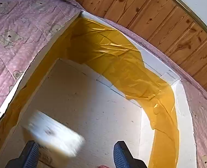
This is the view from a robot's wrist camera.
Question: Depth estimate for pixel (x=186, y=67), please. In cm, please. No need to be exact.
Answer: That's 67 cm.

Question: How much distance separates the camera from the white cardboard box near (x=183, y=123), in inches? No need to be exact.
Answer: 9 in or so.

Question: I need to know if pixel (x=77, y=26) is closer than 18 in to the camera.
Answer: yep

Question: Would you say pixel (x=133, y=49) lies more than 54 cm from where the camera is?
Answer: nope

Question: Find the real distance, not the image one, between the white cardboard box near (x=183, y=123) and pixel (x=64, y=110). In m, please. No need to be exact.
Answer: Close to 0.20 m.

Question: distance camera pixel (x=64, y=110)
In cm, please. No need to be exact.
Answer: Close to 27 cm.

